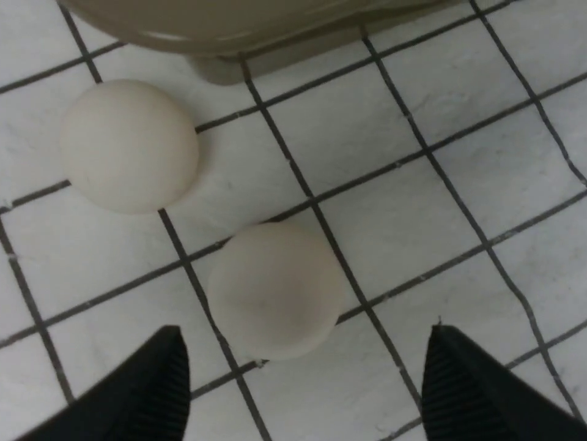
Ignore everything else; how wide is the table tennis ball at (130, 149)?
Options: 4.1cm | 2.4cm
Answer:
4.1cm
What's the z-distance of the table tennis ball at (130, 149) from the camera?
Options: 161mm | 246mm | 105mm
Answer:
161mm
